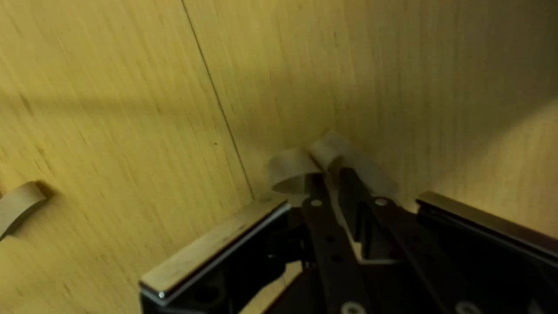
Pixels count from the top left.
Which one's nearer, the surface at (270, 219) or the surface at (171, 162)? Answer: The surface at (270, 219)
Tell me how far into the scene the surface at (443, 15) sits, measured from the camera. Answer: About 0.153 metres
closer one? the surface at (490, 231) / the surface at (145, 79) Answer: The surface at (490, 231)
How much distance separates the camera from the surface at (525, 53)? Answer: About 0.164 metres
Tell me how far into the scene the surface at (98, 100) sits, measured from the camera. Answer: About 0.165 metres
For the log: distance between the surface at (98, 100) and the surface at (145, 79)? Answer: About 0.028 metres
